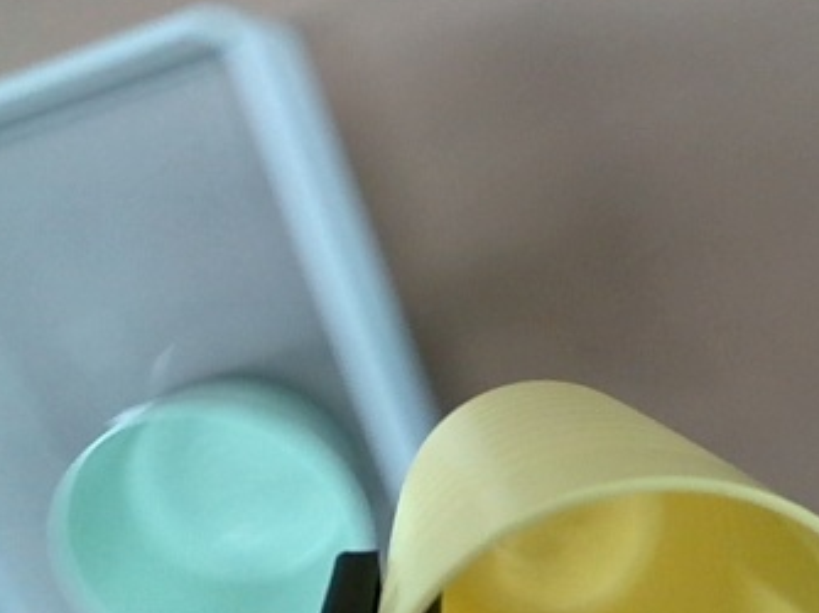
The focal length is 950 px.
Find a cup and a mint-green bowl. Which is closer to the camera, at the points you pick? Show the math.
Cup: at (682, 594), depth ≈ 19.7 cm
Mint-green bowl: at (199, 521), depth ≈ 40.0 cm
Depths: 19.7 < 40.0
Closer to the camera: cup
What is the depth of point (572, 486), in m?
0.132
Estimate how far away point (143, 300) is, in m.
0.381
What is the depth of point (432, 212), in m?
0.368
